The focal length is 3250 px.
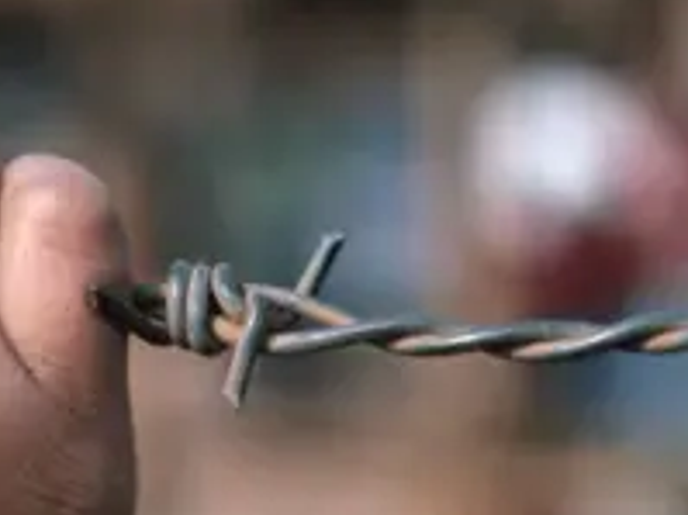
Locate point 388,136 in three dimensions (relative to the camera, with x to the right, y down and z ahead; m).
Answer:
(0.21, -0.57, 15.48)

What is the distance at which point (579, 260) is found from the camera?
803 centimetres

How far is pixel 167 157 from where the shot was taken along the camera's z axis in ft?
24.7

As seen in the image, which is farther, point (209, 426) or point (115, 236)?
point (209, 426)

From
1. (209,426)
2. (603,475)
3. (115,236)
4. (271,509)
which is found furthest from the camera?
(271,509)

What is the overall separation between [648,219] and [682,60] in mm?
1232

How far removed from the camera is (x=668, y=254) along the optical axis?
26.0 feet

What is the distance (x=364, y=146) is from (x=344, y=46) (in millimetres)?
1507

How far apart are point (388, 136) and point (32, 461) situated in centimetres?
1422

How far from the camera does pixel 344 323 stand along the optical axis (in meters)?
1.48

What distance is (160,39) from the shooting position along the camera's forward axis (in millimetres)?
7598

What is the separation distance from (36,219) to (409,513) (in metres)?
7.52

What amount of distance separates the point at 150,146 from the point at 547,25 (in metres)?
3.54

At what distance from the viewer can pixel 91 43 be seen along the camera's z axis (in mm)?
7497

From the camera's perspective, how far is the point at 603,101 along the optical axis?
26.8ft

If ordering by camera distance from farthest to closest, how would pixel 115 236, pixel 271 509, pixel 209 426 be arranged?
pixel 271 509
pixel 209 426
pixel 115 236

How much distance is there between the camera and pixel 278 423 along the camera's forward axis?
14.5m

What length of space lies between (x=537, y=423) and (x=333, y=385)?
729 centimetres

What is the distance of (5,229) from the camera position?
1343mm

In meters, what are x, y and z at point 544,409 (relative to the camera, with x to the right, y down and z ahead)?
(0.49, 0.37, 8.06)

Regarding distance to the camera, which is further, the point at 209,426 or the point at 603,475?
the point at 209,426

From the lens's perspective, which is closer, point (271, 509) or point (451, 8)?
point (451, 8)

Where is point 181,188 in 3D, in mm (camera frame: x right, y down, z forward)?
(-379, -162, 7611)
